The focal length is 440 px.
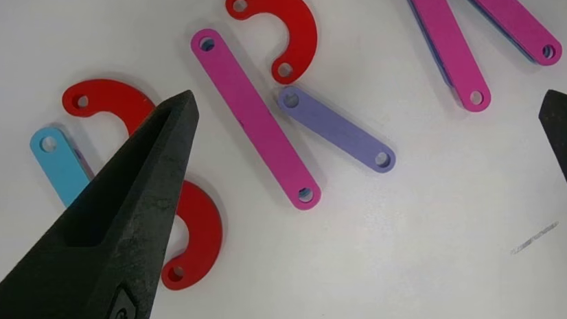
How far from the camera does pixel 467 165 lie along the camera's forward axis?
0.29 metres

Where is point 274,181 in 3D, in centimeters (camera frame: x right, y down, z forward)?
(-0.4, 1.4, 29.4)

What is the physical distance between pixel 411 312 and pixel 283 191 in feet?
0.39

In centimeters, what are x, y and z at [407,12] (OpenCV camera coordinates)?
(8.3, -9.9, 28.3)

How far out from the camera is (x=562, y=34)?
0.28 m

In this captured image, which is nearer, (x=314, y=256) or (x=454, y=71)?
(x=454, y=71)

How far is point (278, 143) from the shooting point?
0.930 ft

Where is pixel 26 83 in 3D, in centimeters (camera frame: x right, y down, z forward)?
(-15.9, -4.8, 29.4)

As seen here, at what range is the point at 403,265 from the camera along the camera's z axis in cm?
29.5

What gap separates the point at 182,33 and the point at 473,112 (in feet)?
0.66

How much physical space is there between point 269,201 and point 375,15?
5.58 inches

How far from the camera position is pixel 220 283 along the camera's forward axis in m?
0.30

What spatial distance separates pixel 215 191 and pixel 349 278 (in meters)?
0.10

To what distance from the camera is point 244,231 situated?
297 mm

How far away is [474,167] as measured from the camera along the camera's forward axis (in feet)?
0.95

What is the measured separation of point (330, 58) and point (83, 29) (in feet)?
0.52

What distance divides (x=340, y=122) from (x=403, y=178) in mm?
58

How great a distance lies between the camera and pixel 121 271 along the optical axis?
0.274 ft

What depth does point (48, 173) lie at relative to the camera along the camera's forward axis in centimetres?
28.6

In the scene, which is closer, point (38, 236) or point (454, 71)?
point (454, 71)
